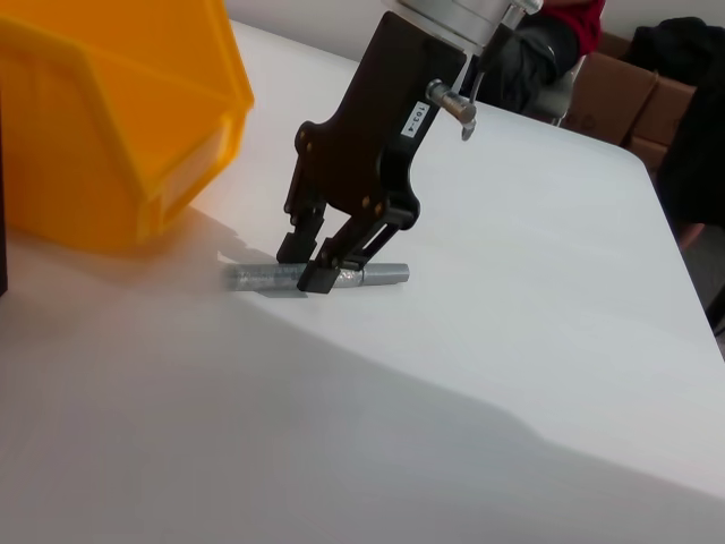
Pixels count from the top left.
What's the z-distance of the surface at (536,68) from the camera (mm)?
1710 millimetres
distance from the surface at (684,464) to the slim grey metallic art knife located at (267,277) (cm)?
24.2 centimetres
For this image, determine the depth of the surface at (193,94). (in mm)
421 millimetres
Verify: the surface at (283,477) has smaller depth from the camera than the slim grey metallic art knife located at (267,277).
Yes
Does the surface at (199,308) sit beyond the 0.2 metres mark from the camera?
Yes
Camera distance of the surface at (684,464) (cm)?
36.4 centimetres
